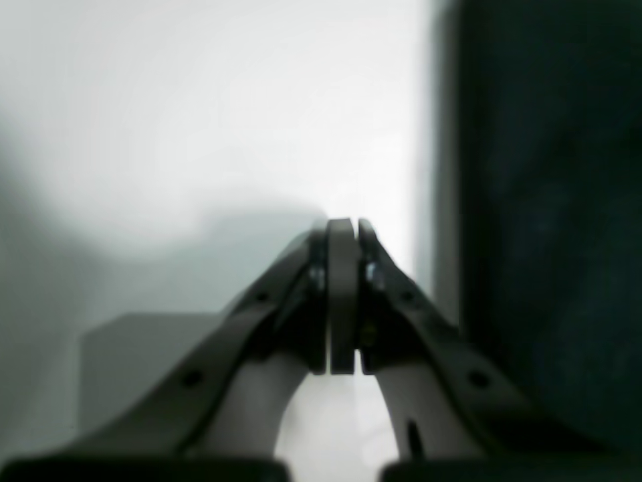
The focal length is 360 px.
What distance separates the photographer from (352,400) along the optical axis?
5.28 inches

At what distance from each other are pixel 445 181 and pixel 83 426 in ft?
0.513

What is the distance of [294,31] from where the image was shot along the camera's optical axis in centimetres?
13.3

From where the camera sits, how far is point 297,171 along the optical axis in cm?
13.2

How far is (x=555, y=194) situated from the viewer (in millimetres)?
136

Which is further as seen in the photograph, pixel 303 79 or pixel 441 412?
pixel 303 79

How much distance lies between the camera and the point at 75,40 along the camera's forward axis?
0.131m

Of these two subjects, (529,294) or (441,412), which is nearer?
(441,412)

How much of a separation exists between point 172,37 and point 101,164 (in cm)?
5.1

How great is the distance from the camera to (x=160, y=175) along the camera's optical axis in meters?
0.131

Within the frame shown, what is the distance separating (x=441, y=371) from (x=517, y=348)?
0.090 metres

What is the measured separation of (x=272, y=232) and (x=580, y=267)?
0.118 m

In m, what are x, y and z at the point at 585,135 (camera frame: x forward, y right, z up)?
(0.137, 0.103, 0.041)

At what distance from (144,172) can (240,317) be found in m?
0.080

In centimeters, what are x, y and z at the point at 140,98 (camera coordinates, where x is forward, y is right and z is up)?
(13.1, -6.4, 5.0)

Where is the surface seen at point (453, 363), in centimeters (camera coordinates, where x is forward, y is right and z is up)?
(6.4, 2.4, -2.2)

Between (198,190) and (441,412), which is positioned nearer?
(441,412)

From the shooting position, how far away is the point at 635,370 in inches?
5.36

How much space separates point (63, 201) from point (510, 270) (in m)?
0.163

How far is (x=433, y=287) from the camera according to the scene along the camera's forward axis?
0.439 feet

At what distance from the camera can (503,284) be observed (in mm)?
134
